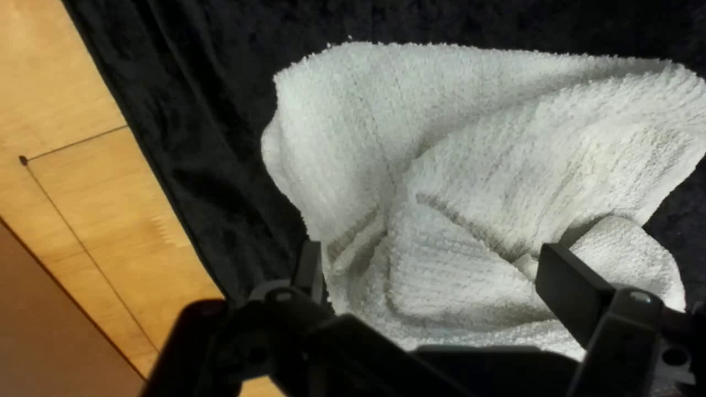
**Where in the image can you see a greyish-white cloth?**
[475, 181]

